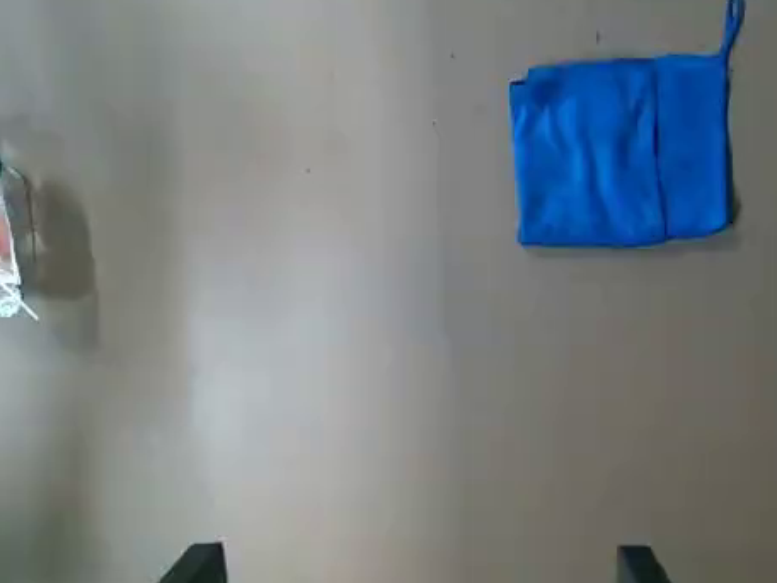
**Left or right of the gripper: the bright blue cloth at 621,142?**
right

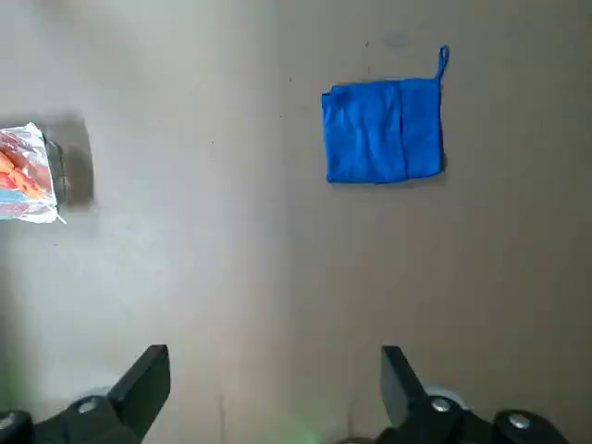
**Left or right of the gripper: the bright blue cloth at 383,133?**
right

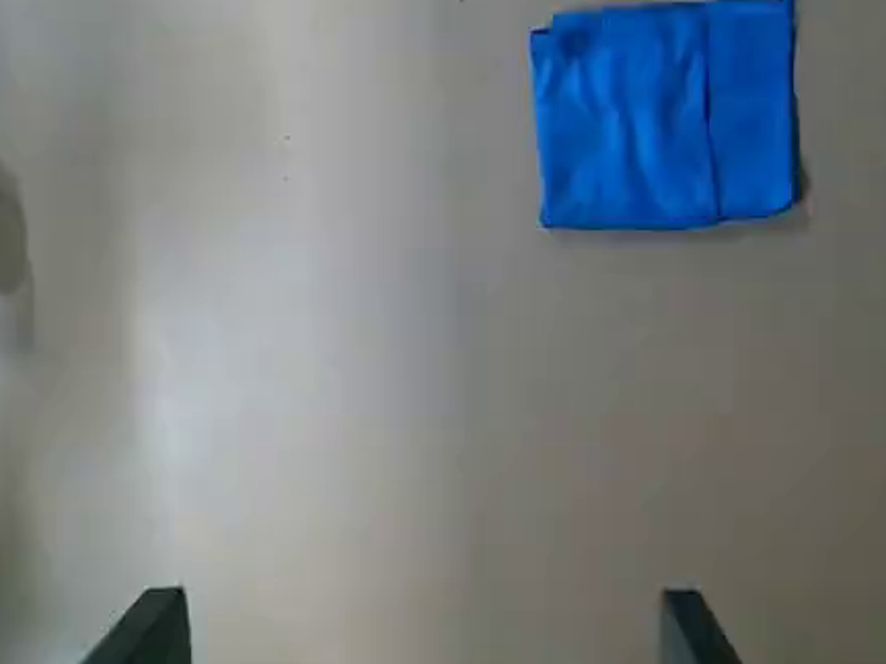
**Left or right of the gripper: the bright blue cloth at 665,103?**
right

